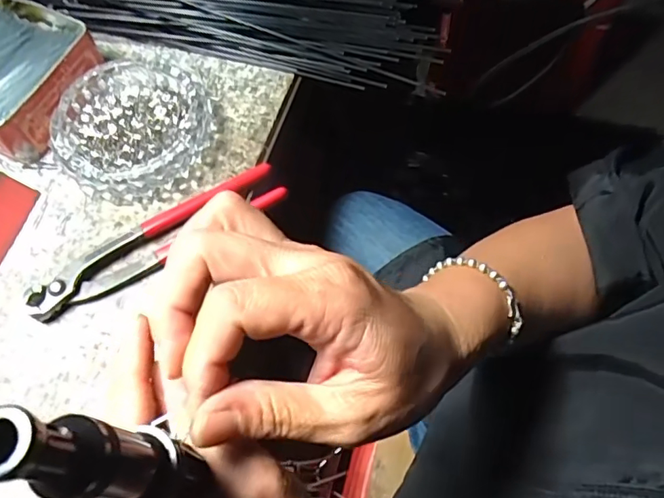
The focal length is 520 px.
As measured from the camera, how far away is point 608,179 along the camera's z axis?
1.078ft

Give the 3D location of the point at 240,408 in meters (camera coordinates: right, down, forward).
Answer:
(-0.029, 0.051, 0.165)

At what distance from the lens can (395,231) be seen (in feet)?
1.781

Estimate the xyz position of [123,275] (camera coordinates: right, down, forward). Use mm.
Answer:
(-150, 19, 369)

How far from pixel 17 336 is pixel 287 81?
29.6 centimetres

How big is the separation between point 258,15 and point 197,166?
16.3cm

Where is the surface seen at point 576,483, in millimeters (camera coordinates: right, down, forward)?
(121, 116, 262)

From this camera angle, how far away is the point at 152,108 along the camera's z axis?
43.1 centimetres

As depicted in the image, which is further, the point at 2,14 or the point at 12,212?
the point at 2,14

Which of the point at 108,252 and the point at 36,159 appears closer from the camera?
the point at 108,252

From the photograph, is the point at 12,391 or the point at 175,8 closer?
the point at 12,391

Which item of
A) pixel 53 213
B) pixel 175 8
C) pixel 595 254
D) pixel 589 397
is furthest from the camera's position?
pixel 175 8

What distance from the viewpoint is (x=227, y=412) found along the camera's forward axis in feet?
0.533

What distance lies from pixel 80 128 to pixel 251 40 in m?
0.168

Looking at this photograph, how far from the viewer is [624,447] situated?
0.252 meters

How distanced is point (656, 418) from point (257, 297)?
200 millimetres

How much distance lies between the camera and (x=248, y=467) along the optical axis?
174 millimetres

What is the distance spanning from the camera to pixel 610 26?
125.9cm

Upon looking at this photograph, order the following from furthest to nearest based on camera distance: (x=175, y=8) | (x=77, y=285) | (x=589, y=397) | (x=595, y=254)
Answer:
(x=175, y=8)
(x=77, y=285)
(x=595, y=254)
(x=589, y=397)

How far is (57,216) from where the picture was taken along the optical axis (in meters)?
0.401

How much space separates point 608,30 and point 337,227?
1.082m

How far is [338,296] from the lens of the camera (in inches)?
6.65

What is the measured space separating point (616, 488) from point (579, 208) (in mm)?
160
